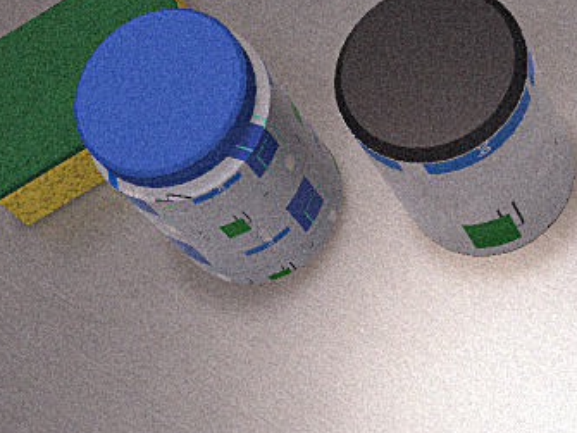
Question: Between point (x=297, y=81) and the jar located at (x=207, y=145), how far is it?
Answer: 15.0 centimetres

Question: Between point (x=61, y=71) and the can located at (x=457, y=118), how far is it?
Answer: 22.6 centimetres

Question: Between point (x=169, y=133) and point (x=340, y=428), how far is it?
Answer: 15.2 centimetres

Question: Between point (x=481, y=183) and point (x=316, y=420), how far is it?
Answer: 13.4 centimetres

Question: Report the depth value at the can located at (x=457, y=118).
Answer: 62.5 centimetres

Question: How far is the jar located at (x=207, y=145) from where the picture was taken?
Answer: 63.9 centimetres

